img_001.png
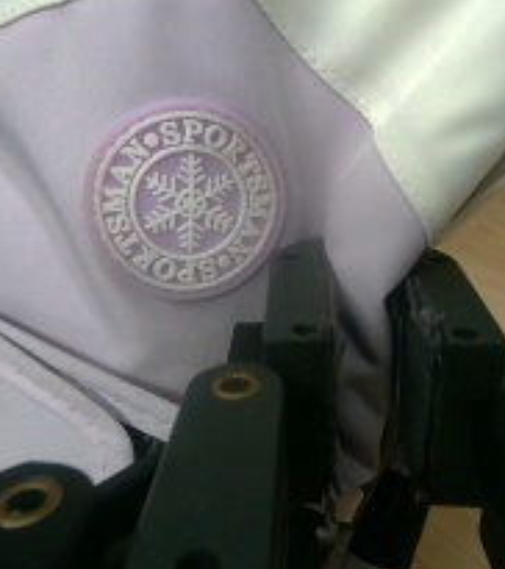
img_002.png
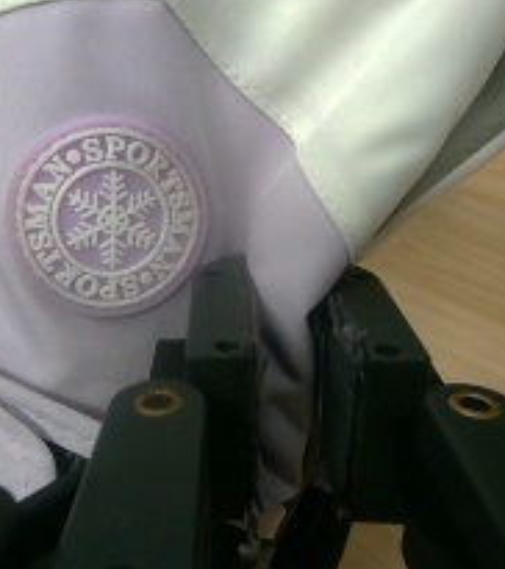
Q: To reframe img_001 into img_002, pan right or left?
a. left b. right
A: b. right
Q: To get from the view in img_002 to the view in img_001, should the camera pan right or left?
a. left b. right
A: a. left
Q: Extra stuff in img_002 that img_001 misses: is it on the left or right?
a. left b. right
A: b. right
